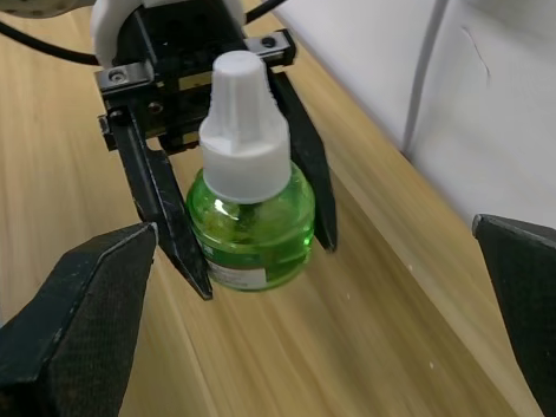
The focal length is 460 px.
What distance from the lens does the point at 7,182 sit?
0.34 metres

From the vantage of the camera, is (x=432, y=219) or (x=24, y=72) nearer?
(x=432, y=219)

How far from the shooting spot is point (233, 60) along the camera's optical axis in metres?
0.11

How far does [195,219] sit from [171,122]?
4.8 cm

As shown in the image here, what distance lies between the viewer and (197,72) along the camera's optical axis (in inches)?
6.36

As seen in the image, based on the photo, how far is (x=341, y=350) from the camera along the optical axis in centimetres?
25.7

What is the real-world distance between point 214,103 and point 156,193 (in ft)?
0.15

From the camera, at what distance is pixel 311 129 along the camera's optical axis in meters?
0.18

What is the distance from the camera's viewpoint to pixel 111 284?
78 millimetres

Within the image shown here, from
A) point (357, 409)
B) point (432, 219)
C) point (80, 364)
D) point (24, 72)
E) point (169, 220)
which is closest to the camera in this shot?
point (80, 364)

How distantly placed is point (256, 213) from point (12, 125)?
0.33m

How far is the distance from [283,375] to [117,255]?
188mm

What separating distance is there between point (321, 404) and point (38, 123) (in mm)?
311

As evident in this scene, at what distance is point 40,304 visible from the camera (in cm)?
6.9

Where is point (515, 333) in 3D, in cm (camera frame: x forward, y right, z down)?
(8.8, 4.5, 2.4)

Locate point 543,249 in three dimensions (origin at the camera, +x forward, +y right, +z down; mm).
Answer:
(77, 45, 7)

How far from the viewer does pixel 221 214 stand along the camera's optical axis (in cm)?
13.9

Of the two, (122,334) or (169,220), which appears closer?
(122,334)

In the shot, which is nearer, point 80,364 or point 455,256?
point 80,364

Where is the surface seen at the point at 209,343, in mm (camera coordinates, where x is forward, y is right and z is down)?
(261, -38, 75)

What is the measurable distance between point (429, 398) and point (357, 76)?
0.28 metres

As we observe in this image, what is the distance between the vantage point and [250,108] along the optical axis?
117 mm

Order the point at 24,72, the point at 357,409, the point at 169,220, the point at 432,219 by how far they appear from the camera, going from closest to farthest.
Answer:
the point at 169,220
the point at 357,409
the point at 432,219
the point at 24,72
